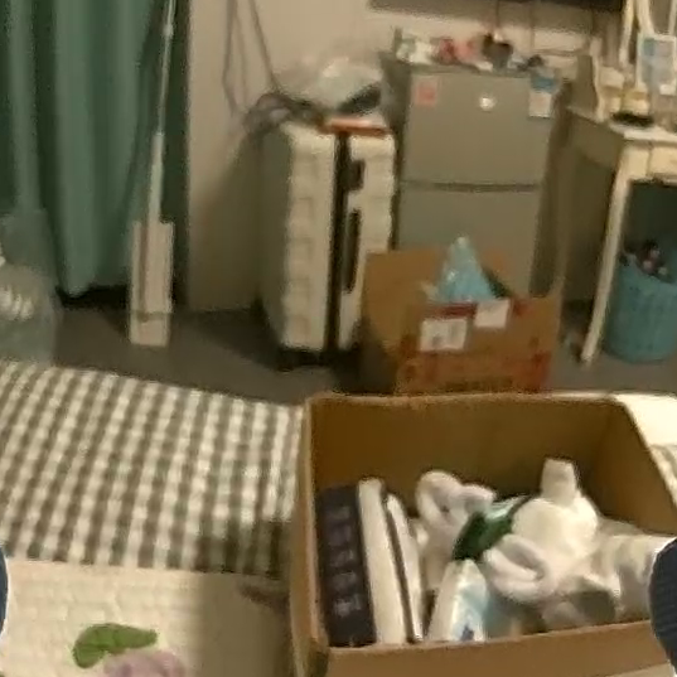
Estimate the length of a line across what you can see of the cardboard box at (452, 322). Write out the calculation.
True size ≈ 47.7 cm
Edges: (362, 322), (559, 322)
Apparent size = 559 - 362 = 197 px
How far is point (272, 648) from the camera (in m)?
0.433
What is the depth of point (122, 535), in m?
0.491
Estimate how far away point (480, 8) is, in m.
2.122
